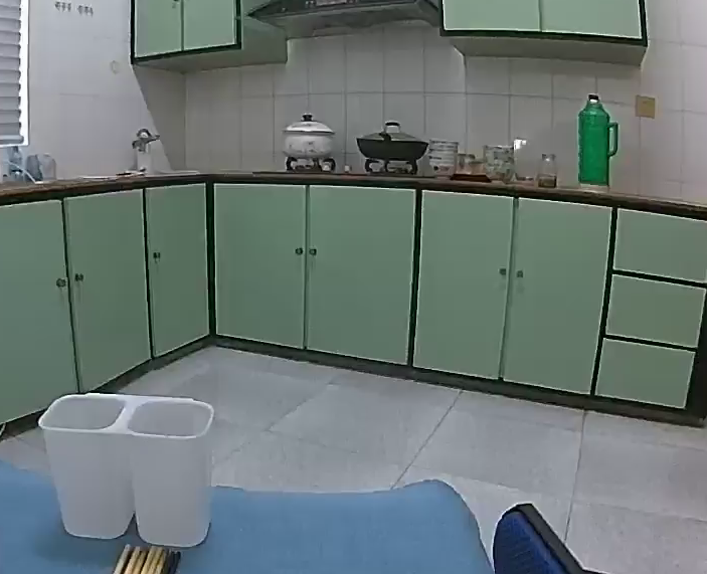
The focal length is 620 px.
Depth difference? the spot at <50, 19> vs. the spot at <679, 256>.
0.3 metres
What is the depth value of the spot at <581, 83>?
2.5 metres
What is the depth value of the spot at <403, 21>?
2.7 metres
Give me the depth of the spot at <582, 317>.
2.2 metres
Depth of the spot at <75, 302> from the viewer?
2.0 metres
